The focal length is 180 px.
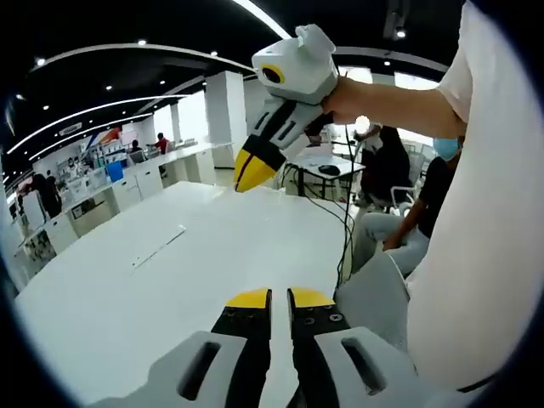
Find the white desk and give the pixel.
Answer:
(127,280)

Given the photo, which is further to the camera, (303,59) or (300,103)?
(300,103)

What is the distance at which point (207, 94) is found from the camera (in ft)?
12.570

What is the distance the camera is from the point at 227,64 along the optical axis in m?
3.221

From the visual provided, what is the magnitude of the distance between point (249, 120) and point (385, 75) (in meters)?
3.961

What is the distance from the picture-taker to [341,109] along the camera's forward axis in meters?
0.189

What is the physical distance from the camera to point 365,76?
3.158 metres

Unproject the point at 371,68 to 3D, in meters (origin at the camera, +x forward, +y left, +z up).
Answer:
(2.972, -2.285, 3.264)

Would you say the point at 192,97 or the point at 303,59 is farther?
the point at 192,97

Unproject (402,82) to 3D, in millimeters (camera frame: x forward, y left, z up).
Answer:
(2762, -3032, 2922)

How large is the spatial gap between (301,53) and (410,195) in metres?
1.871

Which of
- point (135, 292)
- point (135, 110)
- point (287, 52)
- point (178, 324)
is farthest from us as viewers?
point (135, 110)

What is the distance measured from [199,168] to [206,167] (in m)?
0.202

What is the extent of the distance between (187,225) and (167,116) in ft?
21.219

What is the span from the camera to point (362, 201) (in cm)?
234.5

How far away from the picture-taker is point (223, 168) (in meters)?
4.514

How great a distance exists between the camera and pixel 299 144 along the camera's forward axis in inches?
7.23

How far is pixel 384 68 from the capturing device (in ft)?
9.199
